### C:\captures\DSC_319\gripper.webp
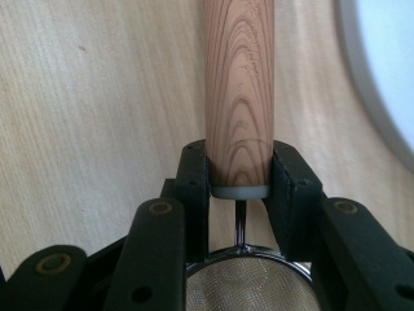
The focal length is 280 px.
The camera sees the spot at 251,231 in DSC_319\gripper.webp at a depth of 0.115 metres.
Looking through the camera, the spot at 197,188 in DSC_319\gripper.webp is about 0.074 metres away.
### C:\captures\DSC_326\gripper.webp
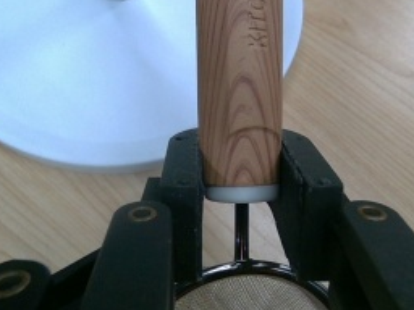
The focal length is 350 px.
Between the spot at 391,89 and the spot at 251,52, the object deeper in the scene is the spot at 391,89.
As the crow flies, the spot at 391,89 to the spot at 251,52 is 0.150 metres.
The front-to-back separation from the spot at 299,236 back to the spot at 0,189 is 0.091 metres.
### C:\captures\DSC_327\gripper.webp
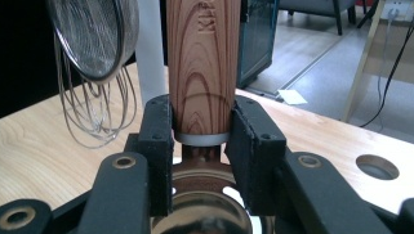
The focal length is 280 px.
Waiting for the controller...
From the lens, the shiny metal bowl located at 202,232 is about 0.086 metres away.
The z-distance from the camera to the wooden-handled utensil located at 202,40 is 0.088 metres.
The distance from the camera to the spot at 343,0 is 2.683 metres.
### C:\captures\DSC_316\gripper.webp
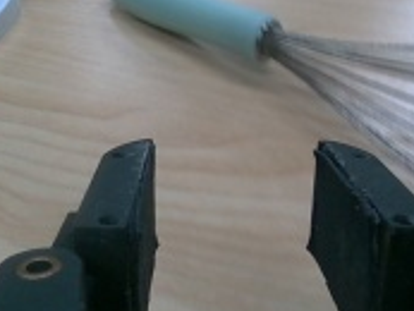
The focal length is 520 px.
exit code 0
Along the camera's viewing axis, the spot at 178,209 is 0.186 metres out.
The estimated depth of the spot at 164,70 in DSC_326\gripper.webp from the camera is 0.184 metres.
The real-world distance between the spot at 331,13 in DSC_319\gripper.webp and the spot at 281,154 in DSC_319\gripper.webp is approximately 0.060 metres.
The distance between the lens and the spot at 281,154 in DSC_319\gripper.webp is 0.085 metres.
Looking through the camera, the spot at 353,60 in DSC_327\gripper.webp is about 2.292 metres away.
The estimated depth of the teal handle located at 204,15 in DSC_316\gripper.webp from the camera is 0.253 metres.
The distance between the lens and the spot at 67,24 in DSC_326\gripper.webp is 0.187 metres.
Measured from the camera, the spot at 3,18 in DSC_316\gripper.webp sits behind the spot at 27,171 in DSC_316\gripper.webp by 0.087 metres.
